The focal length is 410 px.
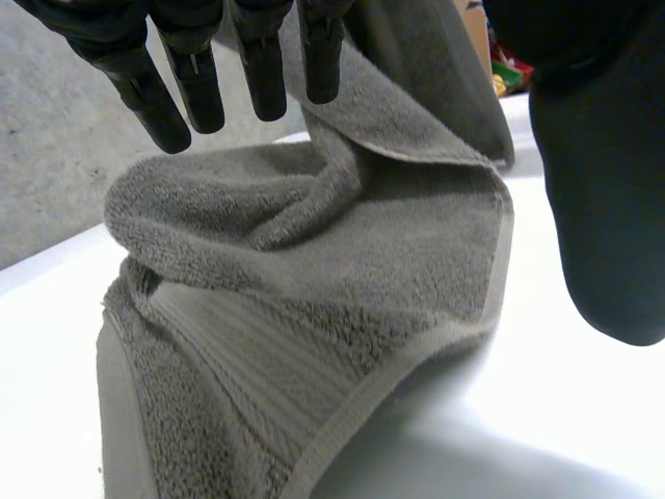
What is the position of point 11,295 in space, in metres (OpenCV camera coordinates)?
(-0.362, 0.048, 0.455)

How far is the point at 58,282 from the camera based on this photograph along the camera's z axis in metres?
0.455

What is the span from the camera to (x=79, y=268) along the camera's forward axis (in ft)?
1.570

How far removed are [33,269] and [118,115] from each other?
30.2 centimetres

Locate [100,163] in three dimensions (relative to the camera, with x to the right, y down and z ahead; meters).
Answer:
(-0.387, -0.148, 0.672)

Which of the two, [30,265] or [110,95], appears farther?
[110,95]

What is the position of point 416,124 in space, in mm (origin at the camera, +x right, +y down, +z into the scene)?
(65, -101, 320)

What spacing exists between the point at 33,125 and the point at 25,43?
0.115 metres

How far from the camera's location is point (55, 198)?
62.6cm

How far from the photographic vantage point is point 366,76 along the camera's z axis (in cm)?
32.3

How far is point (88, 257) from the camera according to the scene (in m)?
0.512

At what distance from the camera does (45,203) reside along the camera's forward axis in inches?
24.24

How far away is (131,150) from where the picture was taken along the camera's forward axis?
0.708 metres

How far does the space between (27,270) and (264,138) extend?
54.9cm

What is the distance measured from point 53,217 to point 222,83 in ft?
1.372

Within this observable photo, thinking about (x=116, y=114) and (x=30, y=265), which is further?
(x=116, y=114)

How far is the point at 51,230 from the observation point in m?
0.623

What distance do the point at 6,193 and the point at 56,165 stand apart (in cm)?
7.8

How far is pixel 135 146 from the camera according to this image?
0.714m

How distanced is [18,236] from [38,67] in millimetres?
253
